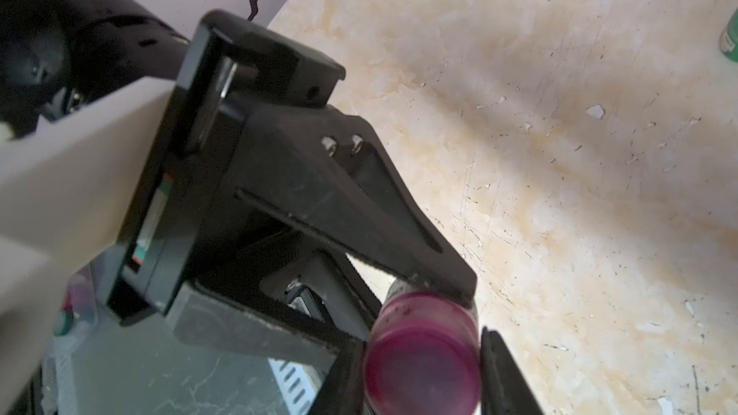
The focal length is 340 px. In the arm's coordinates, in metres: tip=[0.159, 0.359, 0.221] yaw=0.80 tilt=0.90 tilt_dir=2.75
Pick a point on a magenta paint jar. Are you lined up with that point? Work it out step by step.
Magenta paint jar: pixel (423, 377)
Where the gripper would land if lowered vertically: (418, 355)
Offset right in the image ≈ 0.003 m
Offset up in the image ≈ -0.004 m
Image right, in the arm's axes = (cos(yaw), sin(yaw)) = (cos(0.80), sin(0.80)) = (0.697, 0.717)
Image up, in the arm's axes = (-sin(yaw), cos(yaw)) = (-0.717, 0.697)
Move = offset right * image right + offset up * image up = 0.003 * (0.697, 0.717) + (-0.004) * (-0.717, 0.697) = (0.005, -0.001) m
Goal = tip + move = (0.159, 0.359) + (0.005, -0.001) = (0.164, 0.358) m
Distance to move = sqrt(0.005^2 + (-0.001)^2) = 0.005 m
Lined up (within 0.02 m)? 0.005 < 0.02, so yes
